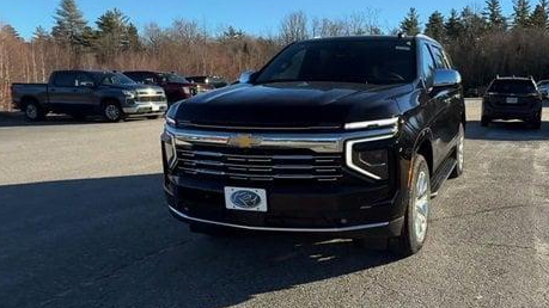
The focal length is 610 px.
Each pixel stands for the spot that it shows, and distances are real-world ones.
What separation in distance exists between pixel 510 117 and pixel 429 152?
1376 centimetres

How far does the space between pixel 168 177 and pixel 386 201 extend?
1817mm

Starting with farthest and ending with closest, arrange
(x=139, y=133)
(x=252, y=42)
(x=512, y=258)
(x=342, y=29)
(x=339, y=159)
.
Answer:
(x=252, y=42) → (x=342, y=29) → (x=139, y=133) → (x=512, y=258) → (x=339, y=159)

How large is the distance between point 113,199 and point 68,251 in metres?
2.14

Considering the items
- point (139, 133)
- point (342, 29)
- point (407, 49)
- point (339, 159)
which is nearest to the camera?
point (339, 159)

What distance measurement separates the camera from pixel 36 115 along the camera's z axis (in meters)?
22.7

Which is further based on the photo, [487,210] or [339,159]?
[487,210]

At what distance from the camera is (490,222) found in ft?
20.7

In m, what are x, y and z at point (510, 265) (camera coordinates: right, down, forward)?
(1.96, 0.93, 4.95)

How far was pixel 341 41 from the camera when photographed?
6.56 metres

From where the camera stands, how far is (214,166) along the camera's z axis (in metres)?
4.66

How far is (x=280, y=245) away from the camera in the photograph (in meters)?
5.56

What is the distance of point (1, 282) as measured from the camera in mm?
4818

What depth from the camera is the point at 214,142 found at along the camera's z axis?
15.0ft

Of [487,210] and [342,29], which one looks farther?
[342,29]

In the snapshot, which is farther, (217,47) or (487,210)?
(217,47)

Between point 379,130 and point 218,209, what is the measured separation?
135 centimetres

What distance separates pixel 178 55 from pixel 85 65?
31.5 feet

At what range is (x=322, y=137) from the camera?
4306 millimetres

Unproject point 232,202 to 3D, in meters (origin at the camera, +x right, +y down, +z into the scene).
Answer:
(-0.31, 0.36, 4.55)

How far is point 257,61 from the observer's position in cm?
6019

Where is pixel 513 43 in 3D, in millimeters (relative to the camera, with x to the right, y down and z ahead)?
(29324, -13570, 72506)

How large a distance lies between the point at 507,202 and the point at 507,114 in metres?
11.8
